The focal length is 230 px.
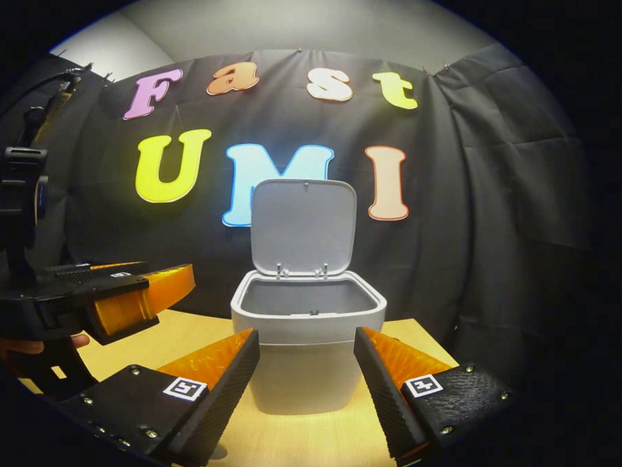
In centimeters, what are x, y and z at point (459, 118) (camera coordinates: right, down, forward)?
(69.6, -61.2, 71.3)

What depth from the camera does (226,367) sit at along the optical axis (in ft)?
0.292

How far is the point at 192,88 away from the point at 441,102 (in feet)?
3.637

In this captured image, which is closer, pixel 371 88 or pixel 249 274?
pixel 249 274

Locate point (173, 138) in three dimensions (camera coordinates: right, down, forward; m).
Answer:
(-0.488, -0.390, 0.599)

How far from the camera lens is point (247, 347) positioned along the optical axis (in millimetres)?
119

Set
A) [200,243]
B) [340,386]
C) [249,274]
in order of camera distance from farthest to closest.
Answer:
1. [200,243]
2. [249,274]
3. [340,386]

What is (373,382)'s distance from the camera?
0.089 metres

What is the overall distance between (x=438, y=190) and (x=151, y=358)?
3.549 ft

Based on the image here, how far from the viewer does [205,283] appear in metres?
0.646

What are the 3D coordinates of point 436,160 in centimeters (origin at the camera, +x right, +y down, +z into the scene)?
(49.9, -33.2, 72.2)

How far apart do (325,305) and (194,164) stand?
625 millimetres

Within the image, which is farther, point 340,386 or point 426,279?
point 426,279

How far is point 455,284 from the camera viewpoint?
28.98 inches

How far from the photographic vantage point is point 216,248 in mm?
645

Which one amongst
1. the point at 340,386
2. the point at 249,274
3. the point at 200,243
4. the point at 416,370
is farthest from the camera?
the point at 200,243

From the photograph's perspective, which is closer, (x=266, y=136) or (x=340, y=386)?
(x=340, y=386)

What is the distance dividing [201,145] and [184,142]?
7.2cm

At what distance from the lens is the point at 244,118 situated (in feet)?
2.097

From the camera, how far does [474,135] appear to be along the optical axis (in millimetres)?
665

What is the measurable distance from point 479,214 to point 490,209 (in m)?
0.058

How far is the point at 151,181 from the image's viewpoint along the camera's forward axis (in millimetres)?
594

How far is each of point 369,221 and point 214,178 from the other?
533 millimetres
